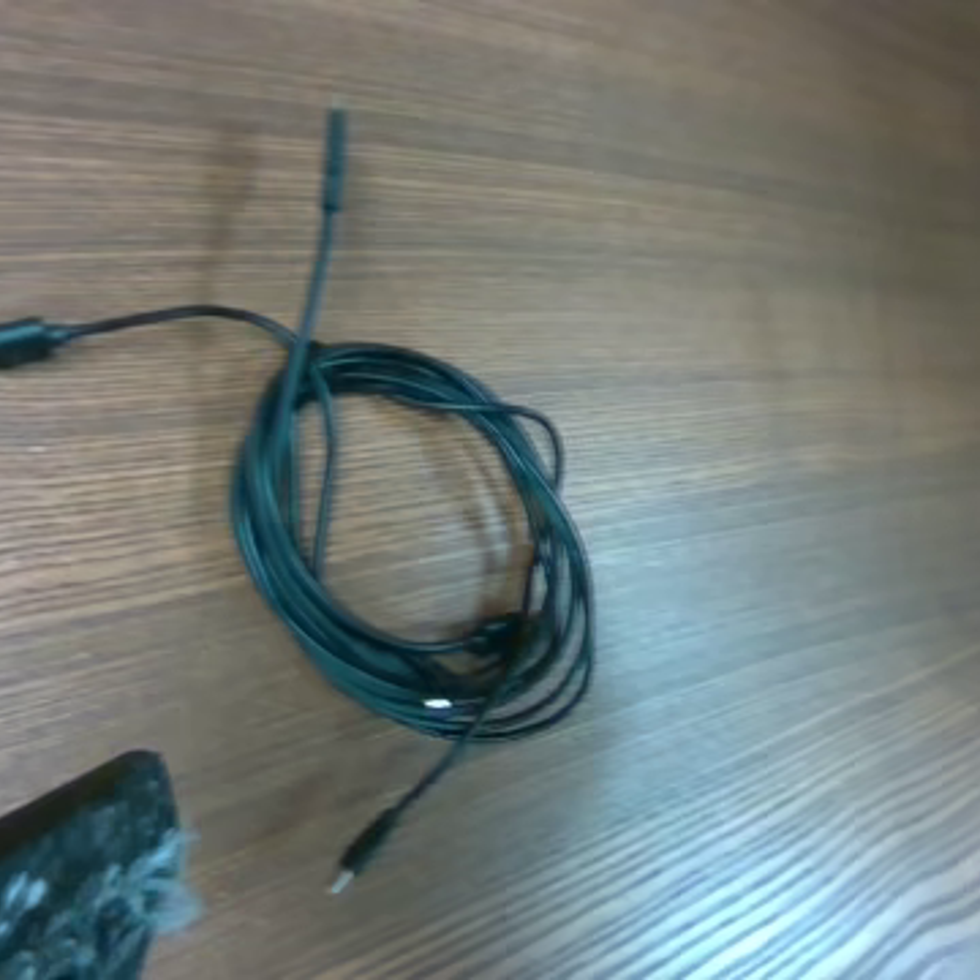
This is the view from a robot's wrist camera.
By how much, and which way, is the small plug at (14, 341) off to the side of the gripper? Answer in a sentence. That's 0.159 metres left.
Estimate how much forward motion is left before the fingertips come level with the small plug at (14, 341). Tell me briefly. Around 0.163 metres to go.
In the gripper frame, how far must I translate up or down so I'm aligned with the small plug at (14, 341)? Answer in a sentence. That's 0.003 metres up, gripper frame.
